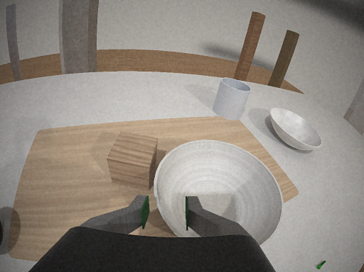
Q1. distance from camera to the bowl @ column 219, row 187 (inches)?
A1. I'd say 9.1 in.

Q2. in gripper-cam coordinates, is the mug an up move or a down move?
A2. I'd say up.

Q3. Q: lateral offset of the bowl @ column 219, row 187 from the end effector's fingertips. [inches]
A3. I'd say 2.6 in to the right.

Q4. In the photo, does the mug appear to the left of the hand?
A4. No.

